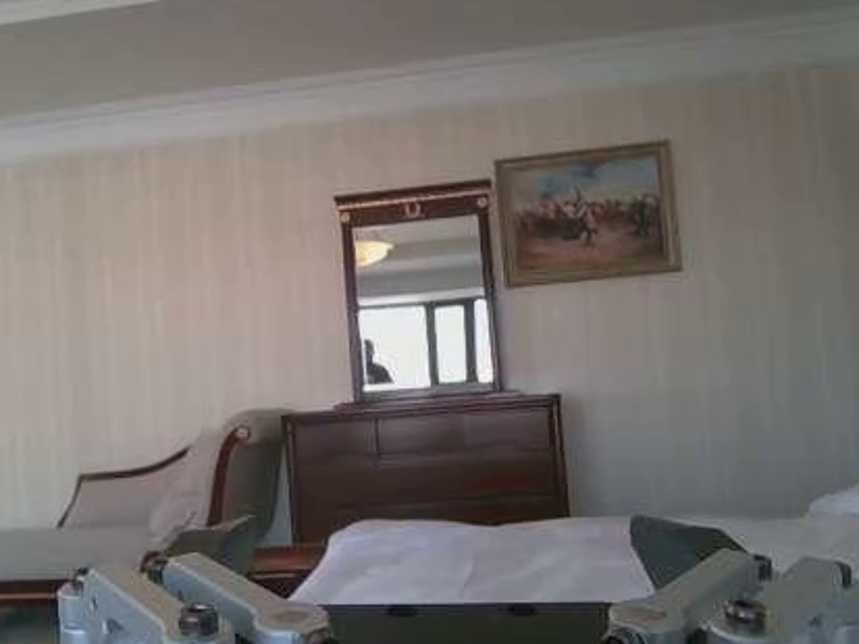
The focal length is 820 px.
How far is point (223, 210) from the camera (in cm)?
400.8
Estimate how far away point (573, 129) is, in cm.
379.4
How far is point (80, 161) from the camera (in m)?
4.123
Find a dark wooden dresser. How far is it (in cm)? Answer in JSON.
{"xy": [477, 460], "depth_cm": 332.3}
